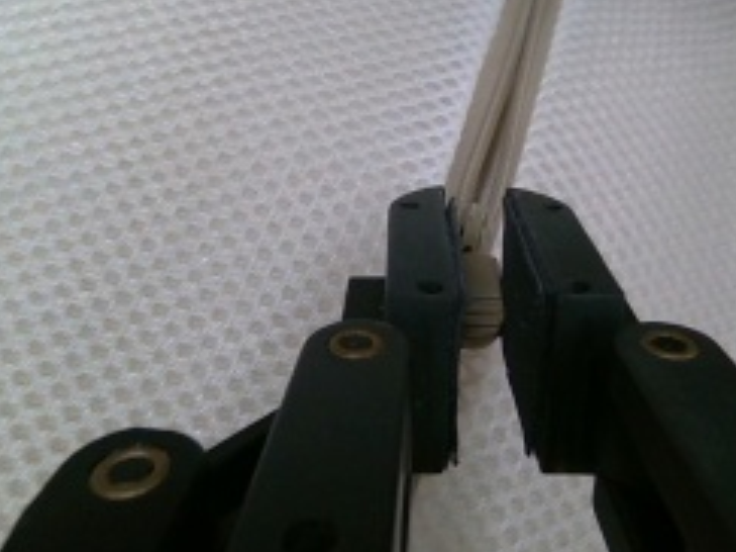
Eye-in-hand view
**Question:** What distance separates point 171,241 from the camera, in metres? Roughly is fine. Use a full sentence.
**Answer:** From the viewpoint of this photo, point 171,241 is 0.13m away.

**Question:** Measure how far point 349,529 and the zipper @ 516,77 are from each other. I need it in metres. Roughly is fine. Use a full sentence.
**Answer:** The distance from point 349,529 to the zipper @ 516,77 is 0.12m.

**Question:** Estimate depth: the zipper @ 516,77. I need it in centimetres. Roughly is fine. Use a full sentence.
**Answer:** The range from the camera to the zipper @ 516,77 is 15cm.

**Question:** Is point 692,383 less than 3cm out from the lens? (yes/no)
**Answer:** no

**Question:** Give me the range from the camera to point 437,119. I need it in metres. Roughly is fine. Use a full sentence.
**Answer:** In this image, the depth of point 437,119 is roughly 0.14m.

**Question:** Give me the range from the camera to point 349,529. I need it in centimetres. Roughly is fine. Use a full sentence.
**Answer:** Point 349,529 is at a depth of 5cm.

